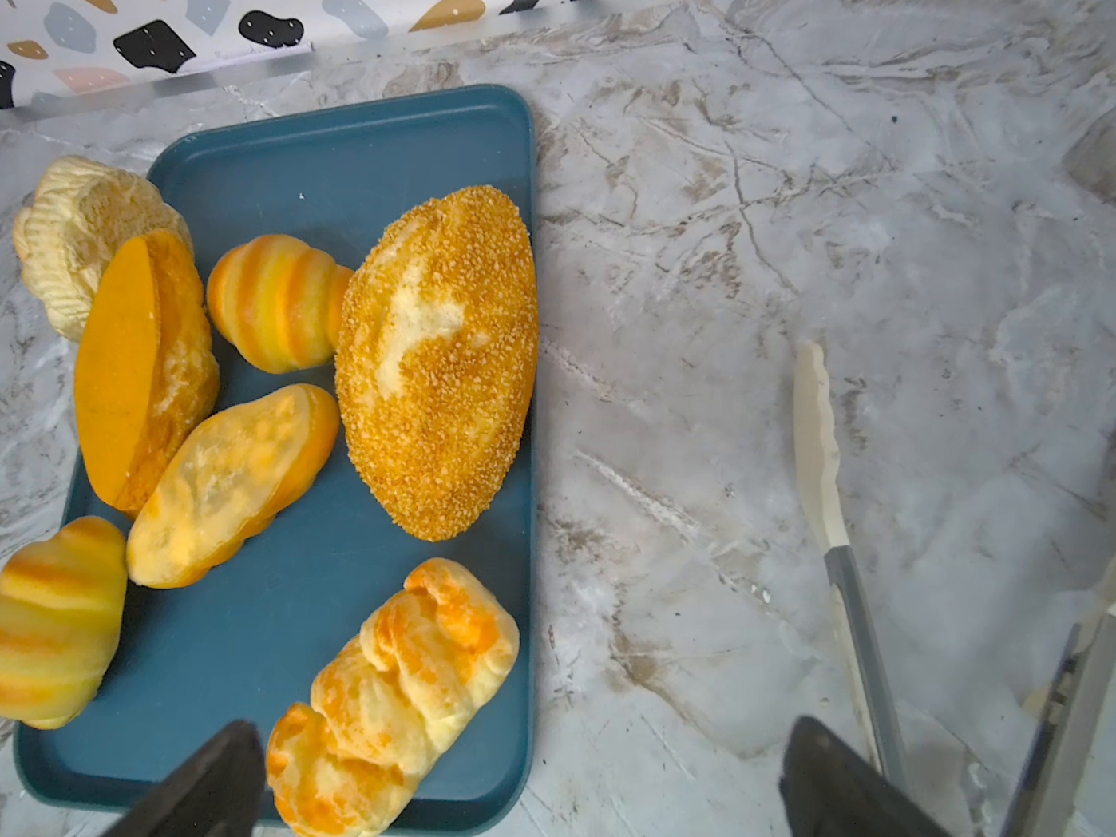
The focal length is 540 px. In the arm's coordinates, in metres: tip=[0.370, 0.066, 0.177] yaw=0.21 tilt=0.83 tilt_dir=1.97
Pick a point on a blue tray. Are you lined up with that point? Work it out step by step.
Blue tray: at (228, 643)
Spot straight below the gripper: (588, 684)
Offset right in the image ≈ -0.180 m
Offset up in the image ≈ 0.018 m
Image right, in the arm's axes = (cos(yaw), sin(yaw)) = (cos(0.21), sin(0.21)) = (0.978, 0.208)
Image up, in the arm's axes = (-sin(yaw), cos(yaw)) = (-0.208, 0.978)
Move = offset right · image right + offset up · image up = -0.180 · (0.978, 0.208) + 0.018 · (-0.208, 0.978) = (-0.180, -0.020) m
Goal = tip + move = (0.370, 0.066) + (-0.180, -0.020) = (0.190, 0.046) m
Distance to move = √((-0.180)² + (-0.020)²) = 0.181 m
Lined up (within 0.02 m)? 0.181 ≥ 0.02, so no
